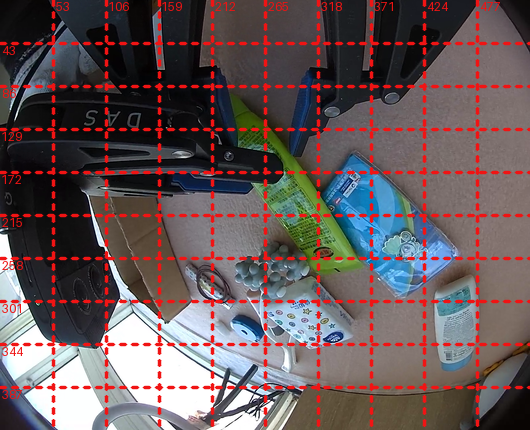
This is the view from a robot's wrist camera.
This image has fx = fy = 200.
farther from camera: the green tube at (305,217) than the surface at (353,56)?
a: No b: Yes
b
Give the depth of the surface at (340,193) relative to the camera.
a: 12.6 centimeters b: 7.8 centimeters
a
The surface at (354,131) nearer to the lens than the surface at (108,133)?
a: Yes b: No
b
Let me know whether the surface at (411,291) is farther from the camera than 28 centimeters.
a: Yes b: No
b
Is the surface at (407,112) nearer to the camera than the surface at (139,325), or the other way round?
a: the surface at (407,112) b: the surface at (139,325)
a
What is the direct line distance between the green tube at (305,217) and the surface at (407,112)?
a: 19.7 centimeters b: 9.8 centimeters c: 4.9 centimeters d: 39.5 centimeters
b
